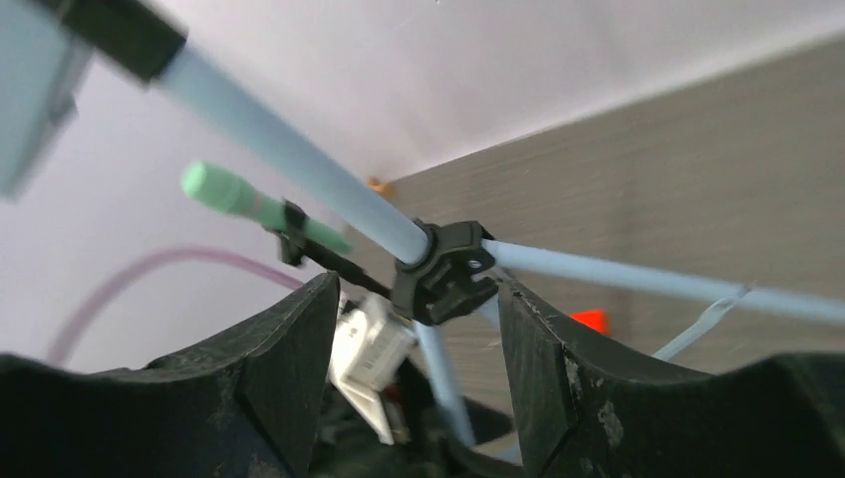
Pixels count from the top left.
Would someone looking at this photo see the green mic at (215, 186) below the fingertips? No.
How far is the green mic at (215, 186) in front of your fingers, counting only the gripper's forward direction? 0.228 meters.
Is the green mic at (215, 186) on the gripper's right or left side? Left!
